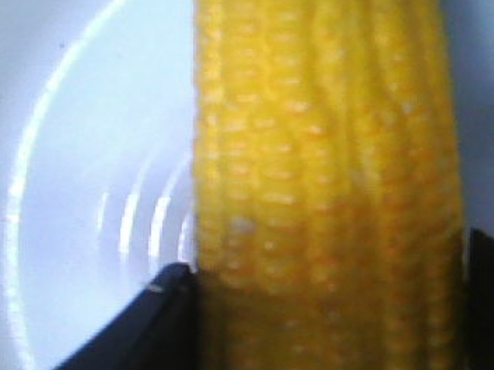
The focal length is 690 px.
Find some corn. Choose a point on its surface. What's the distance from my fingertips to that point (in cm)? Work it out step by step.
Where the fingertips would meet: at (343, 311), depth ≈ 11.7 cm
Corn: at (328, 187), depth ≈ 10.2 cm
Ahead = object depth - fingertip depth = 10.2 - 11.7 = -1.5 cm
Right of the fingertips ≈ -0.3 cm
Down from the fingertips ≈ -2.2 cm
Straight-line distance = √(ahead² + right² + down²) = √((-1.5)² + (-0.3)² + (-2.2)²) = 2.7 cm
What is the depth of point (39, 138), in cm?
15.4
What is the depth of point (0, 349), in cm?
15.9
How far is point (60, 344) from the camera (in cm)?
15.8
